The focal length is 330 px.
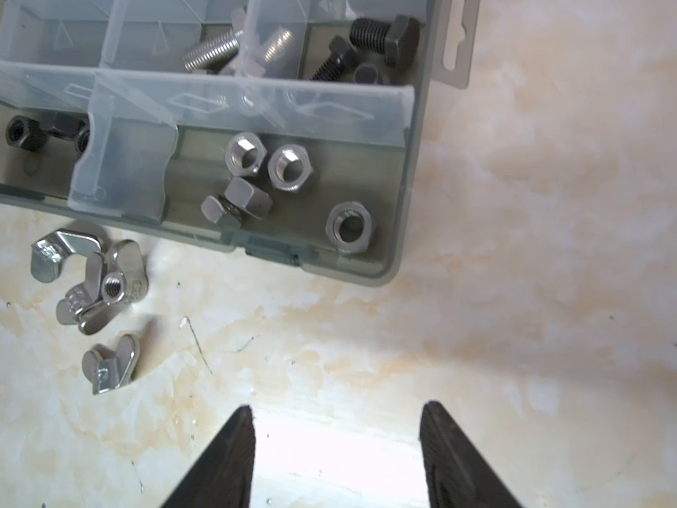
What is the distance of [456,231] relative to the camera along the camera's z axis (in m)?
0.164

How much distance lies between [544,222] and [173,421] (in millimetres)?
224

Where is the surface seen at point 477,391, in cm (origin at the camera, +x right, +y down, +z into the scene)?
(6.6, 6.0, 15.7)

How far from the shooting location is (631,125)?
149 mm

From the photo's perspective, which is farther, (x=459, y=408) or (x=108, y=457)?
(x=108, y=457)

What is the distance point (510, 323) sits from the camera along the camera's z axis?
0.156 metres

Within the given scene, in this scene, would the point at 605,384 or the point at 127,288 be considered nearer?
the point at 605,384

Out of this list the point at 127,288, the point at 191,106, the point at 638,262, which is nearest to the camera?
the point at 638,262

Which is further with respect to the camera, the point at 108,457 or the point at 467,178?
the point at 108,457

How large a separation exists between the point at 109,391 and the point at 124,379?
0.030 metres

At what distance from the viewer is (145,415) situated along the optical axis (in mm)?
200

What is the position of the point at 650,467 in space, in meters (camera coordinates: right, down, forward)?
(0.131, 0.083, 0.139)

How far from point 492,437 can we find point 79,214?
21.9 cm

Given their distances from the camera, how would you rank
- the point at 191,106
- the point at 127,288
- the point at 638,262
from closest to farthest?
the point at 638,262 → the point at 191,106 → the point at 127,288

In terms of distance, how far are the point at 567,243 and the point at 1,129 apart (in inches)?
15.27

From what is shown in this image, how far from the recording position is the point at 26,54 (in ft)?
0.595

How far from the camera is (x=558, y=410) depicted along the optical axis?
0.149 m

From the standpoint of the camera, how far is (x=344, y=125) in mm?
152

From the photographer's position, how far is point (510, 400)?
0.154 m

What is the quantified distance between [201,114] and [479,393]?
0.194 m

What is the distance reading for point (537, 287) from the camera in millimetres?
154

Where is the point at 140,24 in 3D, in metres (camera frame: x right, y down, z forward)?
(-0.101, -0.110, 0.165)

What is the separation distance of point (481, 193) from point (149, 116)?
0.597ft
